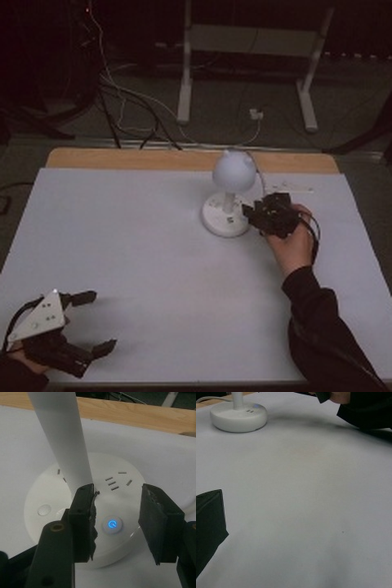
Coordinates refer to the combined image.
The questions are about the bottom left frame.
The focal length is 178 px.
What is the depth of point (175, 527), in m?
0.072
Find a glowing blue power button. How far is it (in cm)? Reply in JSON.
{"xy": [112, 524], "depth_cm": 14.1}
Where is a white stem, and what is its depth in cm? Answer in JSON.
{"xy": [60, 437], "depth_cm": 10.3}
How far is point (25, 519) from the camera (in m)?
0.155
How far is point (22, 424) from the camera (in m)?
0.299
